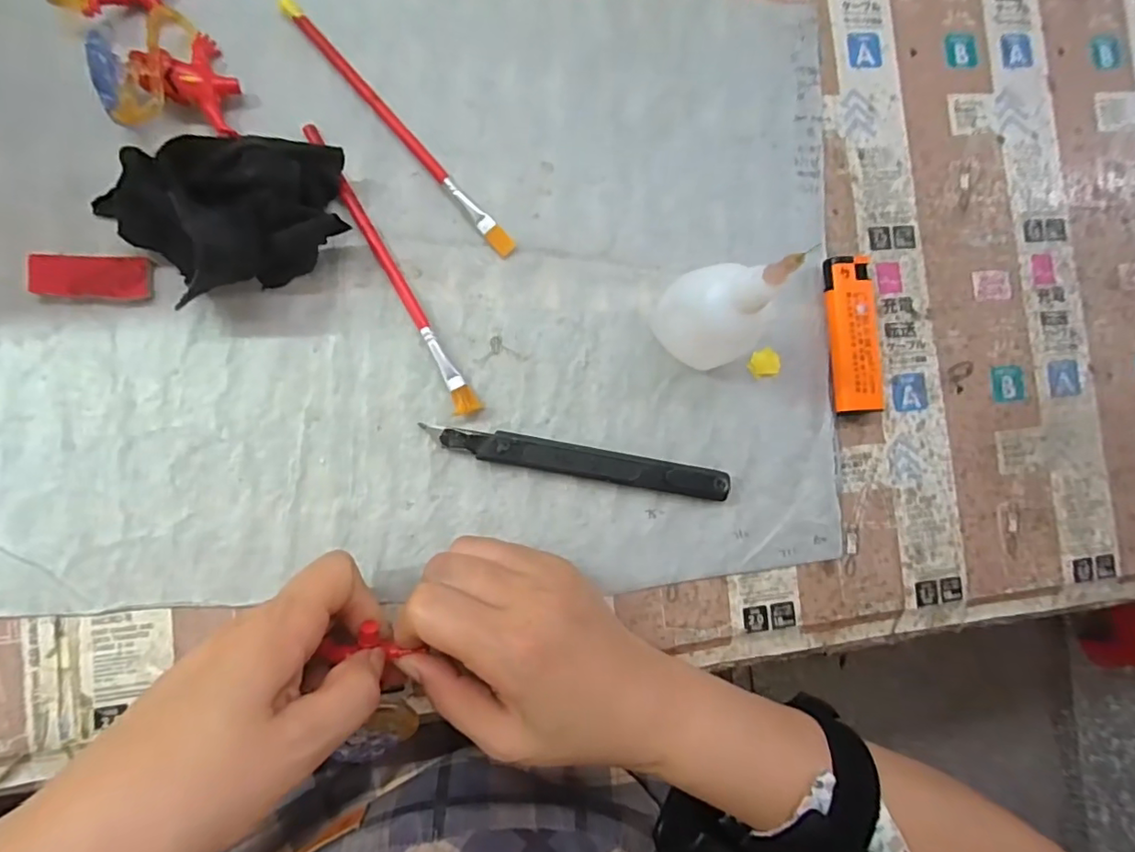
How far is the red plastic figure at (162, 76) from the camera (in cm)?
24.2
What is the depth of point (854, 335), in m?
0.28
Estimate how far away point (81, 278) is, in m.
0.24
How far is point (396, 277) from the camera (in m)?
0.26
